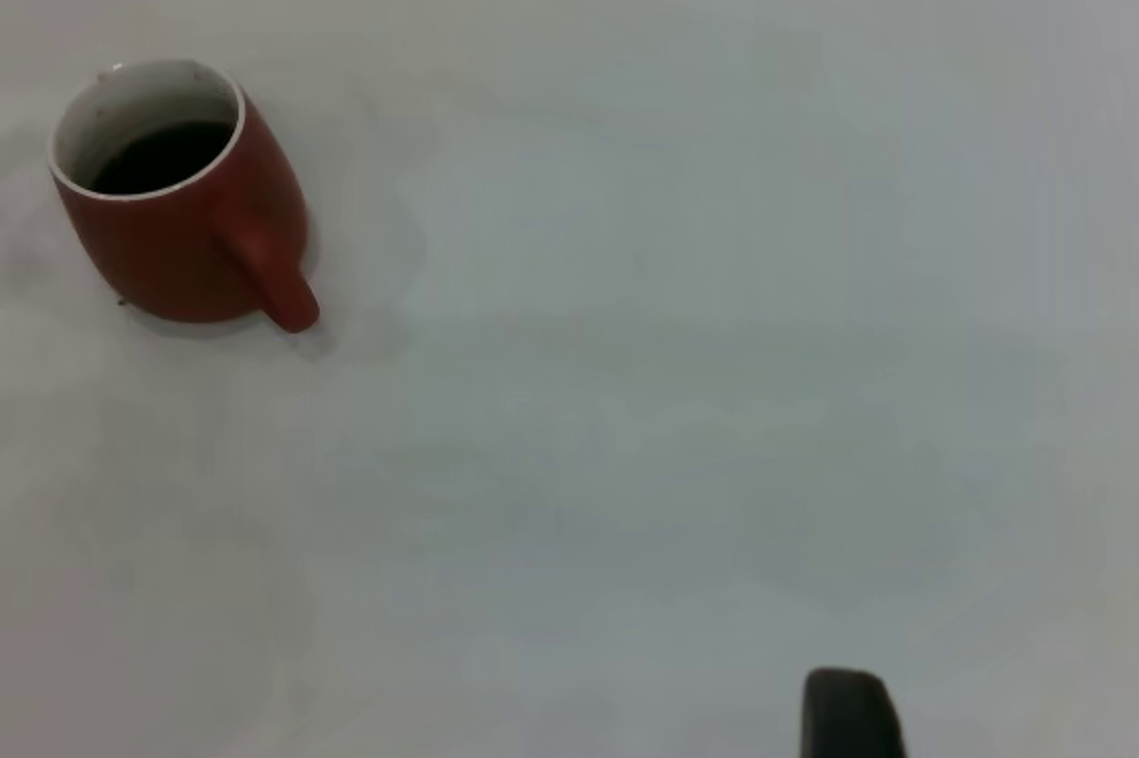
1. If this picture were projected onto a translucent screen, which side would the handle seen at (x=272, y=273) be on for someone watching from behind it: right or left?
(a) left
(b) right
(b) right
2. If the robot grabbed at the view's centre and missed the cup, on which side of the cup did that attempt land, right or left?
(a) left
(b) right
(b) right
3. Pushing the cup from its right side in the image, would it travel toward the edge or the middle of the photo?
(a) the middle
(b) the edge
(b) the edge
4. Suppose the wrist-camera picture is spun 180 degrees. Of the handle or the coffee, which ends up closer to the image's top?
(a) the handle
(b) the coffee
(a) the handle
